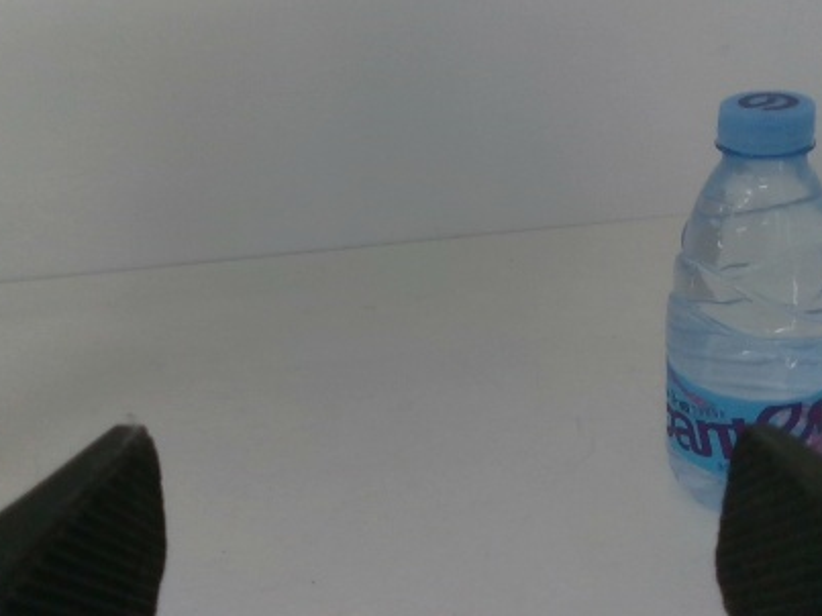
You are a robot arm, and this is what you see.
Is the bottle at (757,296) right of the gripper or left of it?
Right

How far in the gripper's pointing direction does the bottle at (757,296) lie beyond the fingertips? A rough figure will do.
21 cm

